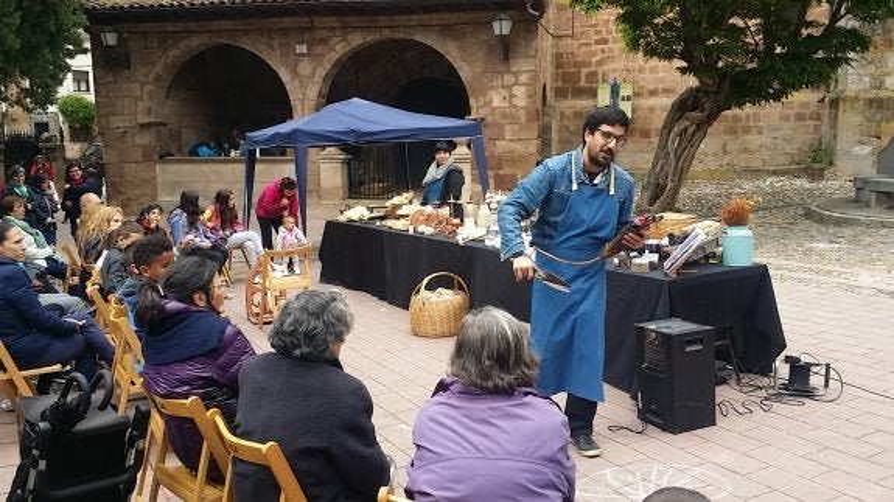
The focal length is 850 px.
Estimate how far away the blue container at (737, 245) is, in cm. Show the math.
Endpoints: (737, 226), (737, 266)
Real size: about 25.1 cm
Size in the image = 266 - 226 = 40 px
Depth = focal length * real size / size in the image = 850 * 25.1 / 40 = 533.4 cm
